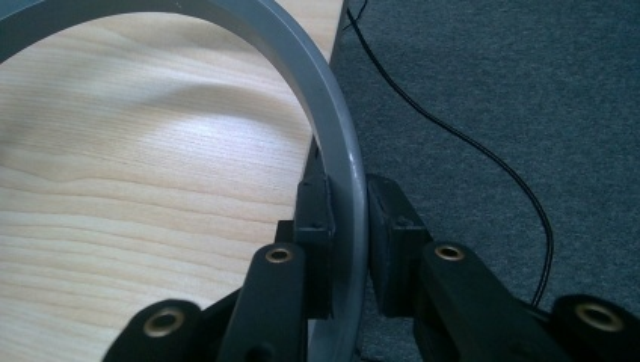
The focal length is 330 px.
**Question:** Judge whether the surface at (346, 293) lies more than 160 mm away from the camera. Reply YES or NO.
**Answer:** NO.

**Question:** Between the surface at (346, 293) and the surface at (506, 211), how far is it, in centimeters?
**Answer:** Close to 83.2 cm.

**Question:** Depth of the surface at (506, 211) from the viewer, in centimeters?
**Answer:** Roughly 79.2 cm.

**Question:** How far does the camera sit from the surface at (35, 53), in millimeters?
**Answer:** I'd estimate 233 mm.

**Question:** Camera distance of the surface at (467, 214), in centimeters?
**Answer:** Roughly 80.1 cm from the viewpoint.

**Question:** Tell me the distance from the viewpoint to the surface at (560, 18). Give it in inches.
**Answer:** 36.6 in from the camera.

